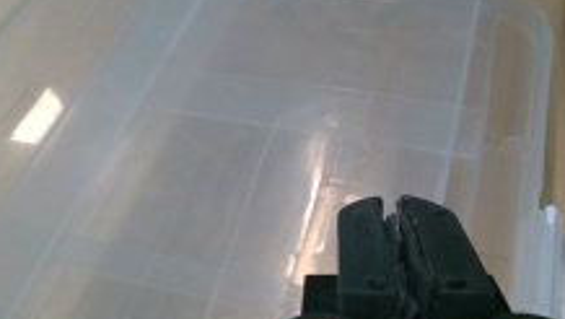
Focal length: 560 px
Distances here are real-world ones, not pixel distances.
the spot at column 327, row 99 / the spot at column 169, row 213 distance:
0.133 meters.
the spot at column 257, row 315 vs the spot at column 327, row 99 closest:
The spot at column 257, row 315.
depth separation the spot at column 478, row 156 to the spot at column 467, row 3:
0.091 meters.
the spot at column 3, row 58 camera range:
0.478 meters.
